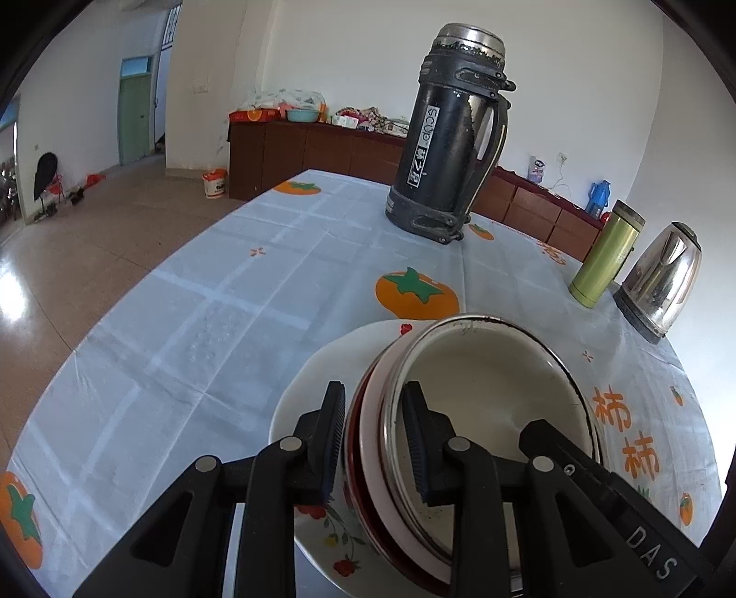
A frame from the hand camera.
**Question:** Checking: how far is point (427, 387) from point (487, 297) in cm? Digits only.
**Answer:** 23.2

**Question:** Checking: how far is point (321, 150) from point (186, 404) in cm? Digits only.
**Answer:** 223.7

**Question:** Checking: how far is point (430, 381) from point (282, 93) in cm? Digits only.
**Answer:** 271.9

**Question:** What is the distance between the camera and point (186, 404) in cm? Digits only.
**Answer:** 15.4

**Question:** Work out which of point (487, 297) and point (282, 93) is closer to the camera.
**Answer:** point (487, 297)

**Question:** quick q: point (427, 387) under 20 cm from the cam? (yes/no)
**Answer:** yes

